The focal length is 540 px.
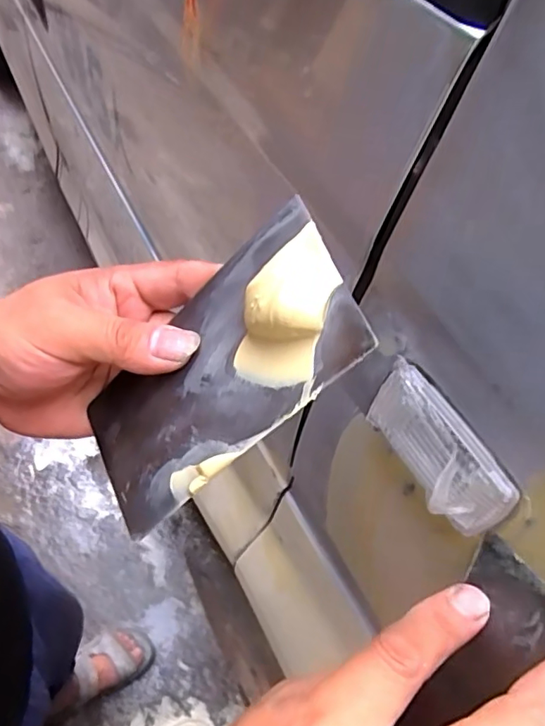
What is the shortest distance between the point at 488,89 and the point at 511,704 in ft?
0.624

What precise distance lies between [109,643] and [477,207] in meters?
1.165

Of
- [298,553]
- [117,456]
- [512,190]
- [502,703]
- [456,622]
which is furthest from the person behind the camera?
[298,553]

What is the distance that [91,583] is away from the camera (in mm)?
1206

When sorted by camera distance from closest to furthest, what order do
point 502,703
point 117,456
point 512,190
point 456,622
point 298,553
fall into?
1. point 502,703
2. point 512,190
3. point 456,622
4. point 117,456
5. point 298,553

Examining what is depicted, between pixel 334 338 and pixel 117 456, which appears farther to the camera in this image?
pixel 117 456

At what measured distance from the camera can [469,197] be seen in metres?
0.203

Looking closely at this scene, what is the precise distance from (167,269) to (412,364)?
0.378 feet

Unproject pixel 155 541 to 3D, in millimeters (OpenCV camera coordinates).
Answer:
(-282, 427, 1274)

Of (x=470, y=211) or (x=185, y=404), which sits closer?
(x=470, y=211)

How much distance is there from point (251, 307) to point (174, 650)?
112.9cm

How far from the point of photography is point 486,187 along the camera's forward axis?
19.8cm

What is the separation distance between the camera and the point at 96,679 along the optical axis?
1038 mm

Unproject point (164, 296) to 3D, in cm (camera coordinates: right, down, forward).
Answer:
(-4.9, -3.0, 24.2)

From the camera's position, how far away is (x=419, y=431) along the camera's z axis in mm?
232

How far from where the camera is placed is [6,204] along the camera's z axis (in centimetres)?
204.9

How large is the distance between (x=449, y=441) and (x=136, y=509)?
131mm

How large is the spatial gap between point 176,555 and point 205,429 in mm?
1153

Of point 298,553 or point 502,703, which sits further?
point 298,553

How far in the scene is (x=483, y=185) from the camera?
0.198 m

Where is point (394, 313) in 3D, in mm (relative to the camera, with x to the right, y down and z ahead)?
(53, -22, 247)

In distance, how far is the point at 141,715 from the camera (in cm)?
106.4

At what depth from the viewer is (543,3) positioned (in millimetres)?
165
